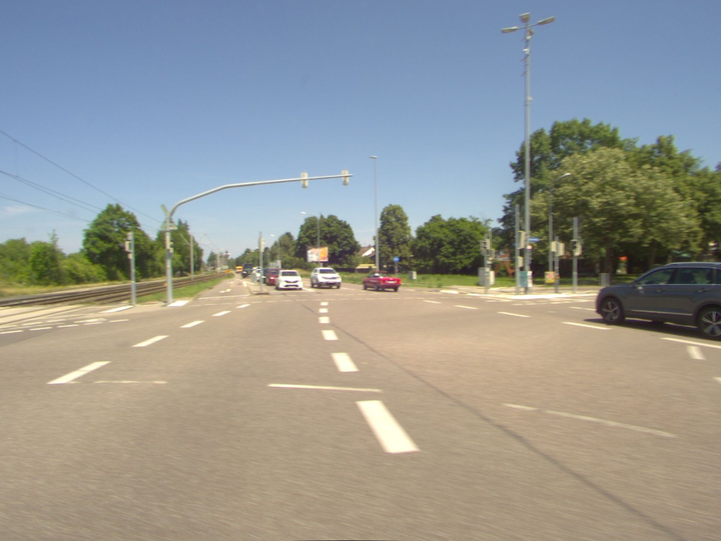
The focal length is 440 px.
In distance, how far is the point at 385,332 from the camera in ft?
34.0

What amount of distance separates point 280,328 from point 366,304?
769cm

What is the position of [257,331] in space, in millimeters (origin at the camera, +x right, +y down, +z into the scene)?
(-2525, 1431, 10736)

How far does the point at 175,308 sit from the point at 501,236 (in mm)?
57326

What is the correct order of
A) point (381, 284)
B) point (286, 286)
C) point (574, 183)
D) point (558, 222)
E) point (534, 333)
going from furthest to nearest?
point (558, 222) > point (574, 183) > point (286, 286) > point (381, 284) > point (534, 333)

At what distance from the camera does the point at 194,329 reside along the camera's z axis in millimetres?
11224

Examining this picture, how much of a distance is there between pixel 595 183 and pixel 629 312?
101ft

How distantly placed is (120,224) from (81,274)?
1711 cm

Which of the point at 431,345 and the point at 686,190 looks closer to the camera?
the point at 431,345

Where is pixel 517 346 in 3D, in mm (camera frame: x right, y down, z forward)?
(3054, 1430, 8737)

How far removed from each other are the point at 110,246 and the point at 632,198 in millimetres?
60246

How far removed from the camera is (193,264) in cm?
7059

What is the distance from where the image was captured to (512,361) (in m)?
7.20

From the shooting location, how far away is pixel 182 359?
7419 mm

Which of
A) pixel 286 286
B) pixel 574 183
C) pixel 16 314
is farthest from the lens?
pixel 574 183

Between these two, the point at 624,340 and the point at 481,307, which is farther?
the point at 481,307

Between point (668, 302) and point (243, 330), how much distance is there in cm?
1024

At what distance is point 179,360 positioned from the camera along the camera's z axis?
735 centimetres

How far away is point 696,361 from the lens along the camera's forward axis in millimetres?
7461

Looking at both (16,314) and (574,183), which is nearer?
(16,314)

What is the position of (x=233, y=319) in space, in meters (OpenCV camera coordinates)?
(-3.89, 1.44, 13.37)

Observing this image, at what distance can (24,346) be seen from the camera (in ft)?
30.5

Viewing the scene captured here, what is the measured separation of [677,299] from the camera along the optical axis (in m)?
10.6
